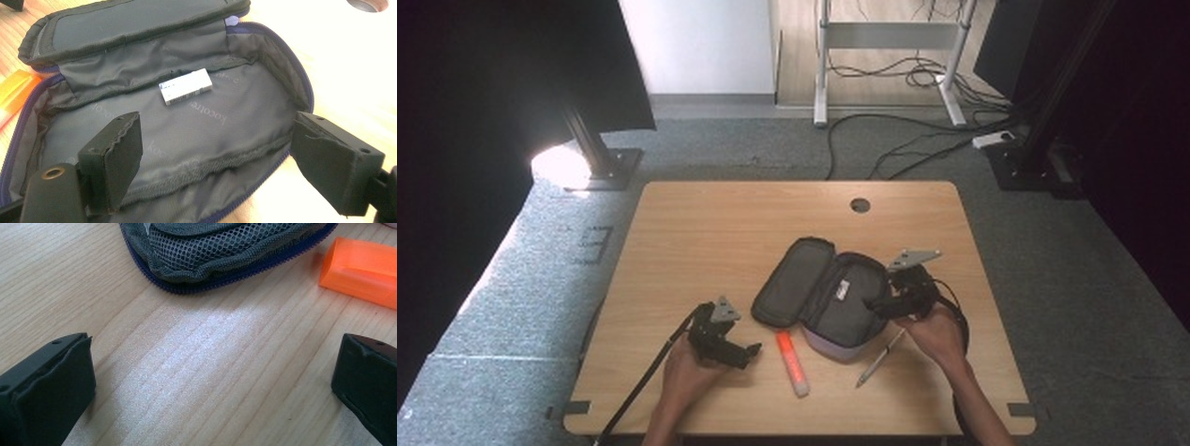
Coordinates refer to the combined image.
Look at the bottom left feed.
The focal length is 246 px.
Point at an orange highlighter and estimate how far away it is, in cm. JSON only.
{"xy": [385, 275], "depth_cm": 10.1}
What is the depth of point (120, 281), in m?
0.12
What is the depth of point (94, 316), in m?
0.11
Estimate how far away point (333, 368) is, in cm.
10.0
